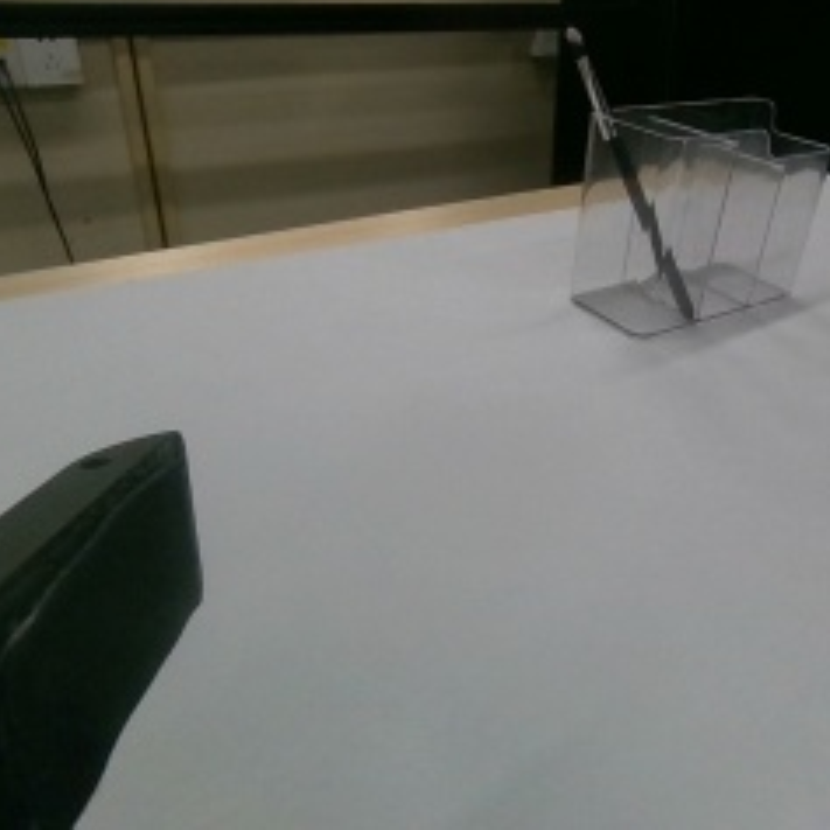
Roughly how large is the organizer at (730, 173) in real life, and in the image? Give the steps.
Real size ≈ 12.4 cm
Edge pixels: (687, 323), (714, 104)
Apparent size = sqrt((714 - 687)^2 + (323 - 104)^2) = 221 px
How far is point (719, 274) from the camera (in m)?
0.40
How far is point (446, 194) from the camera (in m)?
1.77
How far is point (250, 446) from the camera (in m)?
0.29
